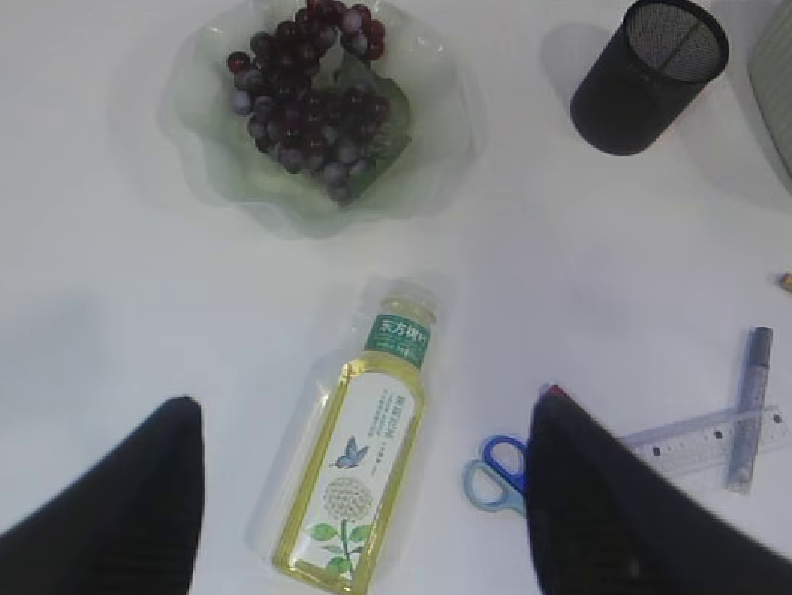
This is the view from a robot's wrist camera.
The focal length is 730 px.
Q1. Is it a move to the right to line the TCP up with the bottle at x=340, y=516? (Y/N)
A1. N

Q2. Question for the scene: gripper goes 20 cm ahead in its facing direction — is the bottle still beyond it? (Y/N)
A2. Y

